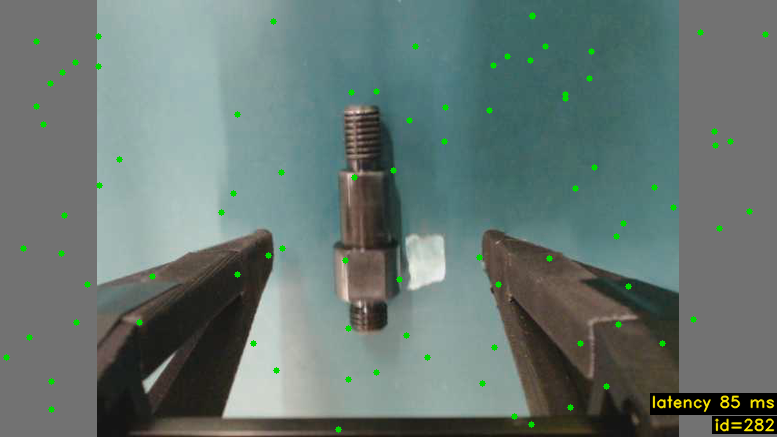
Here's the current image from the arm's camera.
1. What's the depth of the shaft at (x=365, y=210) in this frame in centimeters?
Roughly 16.6 cm.
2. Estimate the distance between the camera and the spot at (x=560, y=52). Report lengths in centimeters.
It's 16.4 cm away.
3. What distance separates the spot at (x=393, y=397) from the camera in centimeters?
Somewhere near 19.3 cm.
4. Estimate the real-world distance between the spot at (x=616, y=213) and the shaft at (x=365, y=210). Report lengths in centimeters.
7.6 cm or so.
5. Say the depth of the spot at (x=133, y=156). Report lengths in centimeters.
It's about 17.1 cm away.
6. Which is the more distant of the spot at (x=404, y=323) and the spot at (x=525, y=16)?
My answer is the spot at (x=404, y=323).
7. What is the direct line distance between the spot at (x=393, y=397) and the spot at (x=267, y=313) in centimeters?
Approximately 4.9 cm.
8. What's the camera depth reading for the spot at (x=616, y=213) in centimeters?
It's roughly 17.7 cm from the lens.
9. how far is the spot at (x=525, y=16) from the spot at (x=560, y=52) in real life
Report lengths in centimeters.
That's roughly 1.4 cm.
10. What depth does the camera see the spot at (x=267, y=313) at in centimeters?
That's 18.4 cm.
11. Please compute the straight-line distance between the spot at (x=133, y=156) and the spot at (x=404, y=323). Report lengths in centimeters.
Estimated: 9.5 cm.
